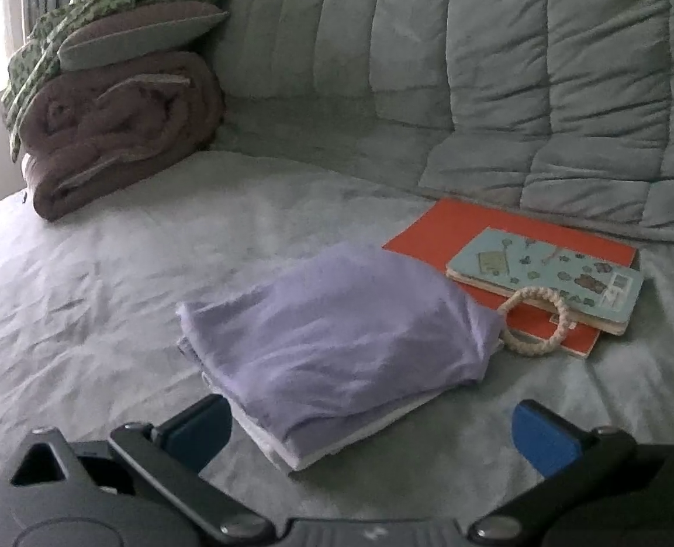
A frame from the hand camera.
Prompt: the quilted grey headboard at (543, 83) further from lens than the folded lilac garment at (344, 334)
(yes/no)
Response: yes

Prompt: How far back from the lens is the point at (555, 409)?
Response: 9 inches from the camera.

Prompt: What is the range offset of the point at (182, 237) behind the point at (418, 349)?
Response: Roughly 11 inches farther from the camera.

Prompt: Please verify whether the lens is less than 33 inches from the point at (99, 290). (yes/no)
Response: yes

Prompt: Work out how far the point at (629, 307) is from the camera's viewpoint.
Response: 11 inches.

Prompt: distance camera the point at (535, 81)
Response: 16 inches.

Prompt: From where this photo was taken, how far away is the point at (227, 381)?
Response: Estimated at 10 inches.

